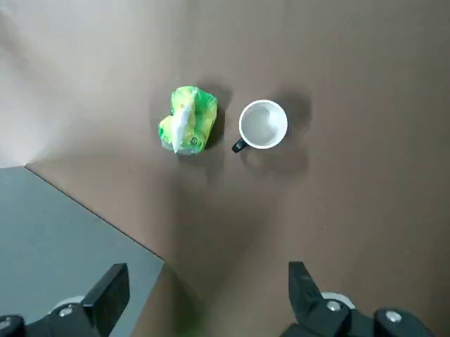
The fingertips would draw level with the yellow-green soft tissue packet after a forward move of 396 millimeters.
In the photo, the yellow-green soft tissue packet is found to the left of the gripper.
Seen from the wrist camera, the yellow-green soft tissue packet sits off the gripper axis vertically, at 88 millimeters up.
